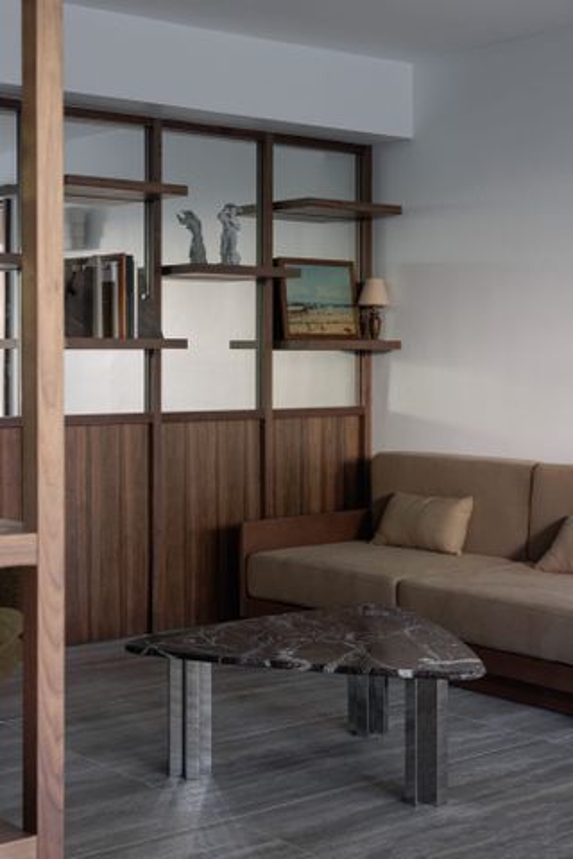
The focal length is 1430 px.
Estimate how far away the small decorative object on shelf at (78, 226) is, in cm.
622.3
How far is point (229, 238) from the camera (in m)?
6.559
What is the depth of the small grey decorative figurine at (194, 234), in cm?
644.5
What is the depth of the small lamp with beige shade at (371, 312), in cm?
702.0
